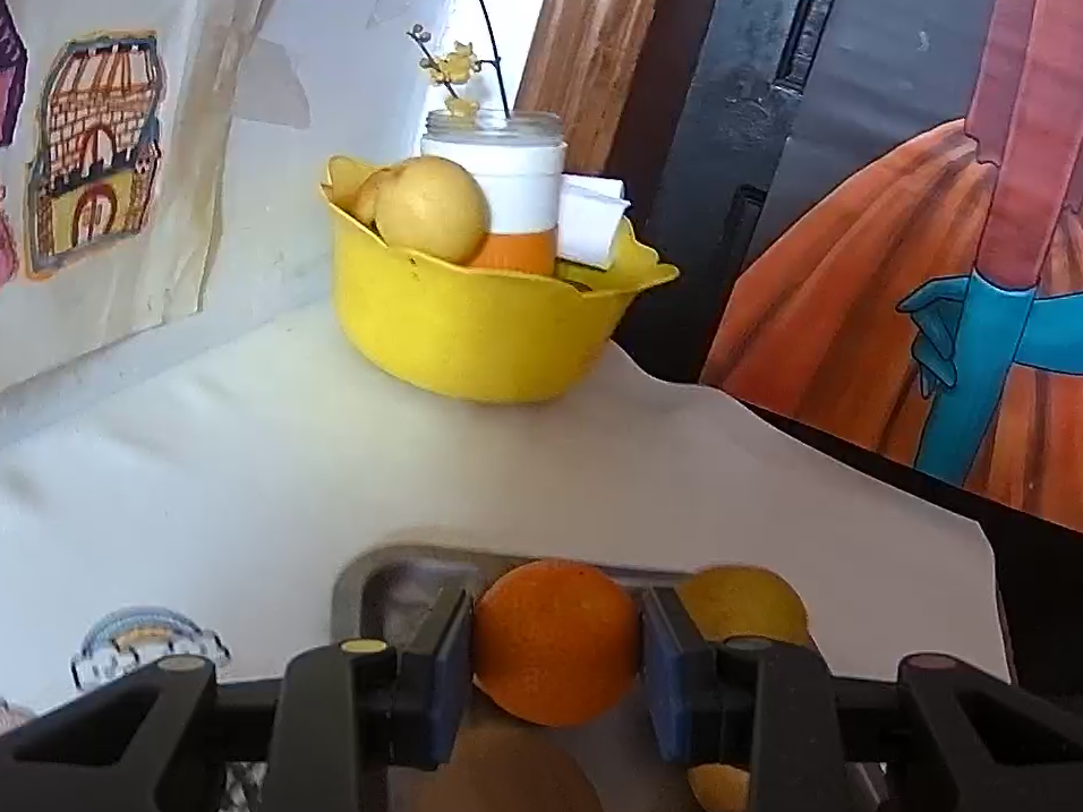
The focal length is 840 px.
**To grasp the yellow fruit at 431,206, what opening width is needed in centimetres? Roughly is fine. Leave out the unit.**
6

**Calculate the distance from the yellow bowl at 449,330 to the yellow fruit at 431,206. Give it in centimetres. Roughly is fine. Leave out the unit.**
7

